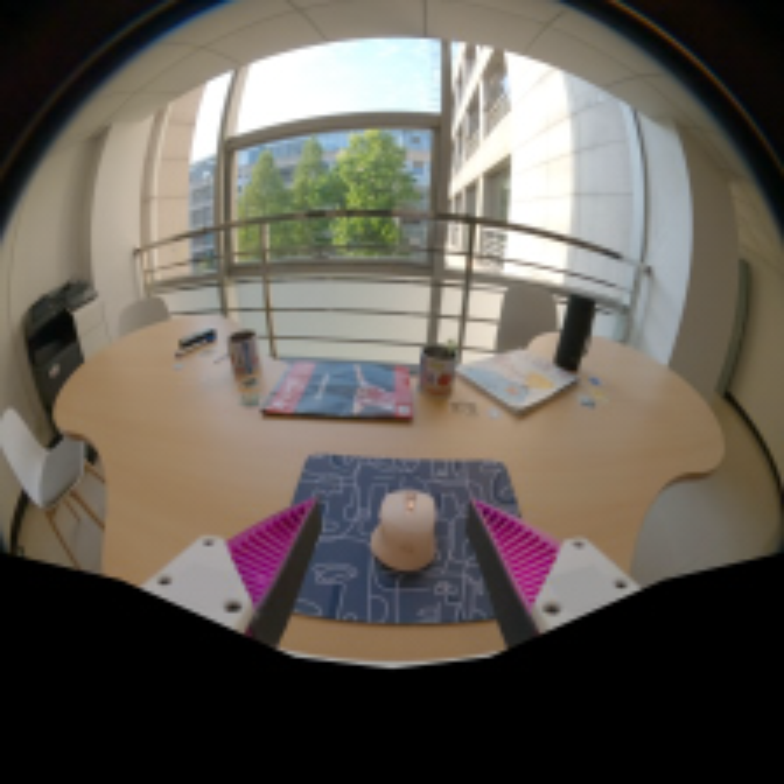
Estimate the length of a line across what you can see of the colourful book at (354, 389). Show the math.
Real span: about 27.8 cm
Edge pixels: (278, 387), (411, 392)
Span in the image = sqrt((411 - 278)^2 + (392 - 387)^2) = 133 px
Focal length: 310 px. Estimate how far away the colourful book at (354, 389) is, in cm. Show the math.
Depth = focal length * real span / span in the image = 310 * 27.8 / 133 = 64.8 cm
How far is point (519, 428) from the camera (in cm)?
53.3
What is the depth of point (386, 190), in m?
1.59
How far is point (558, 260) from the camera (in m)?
1.72
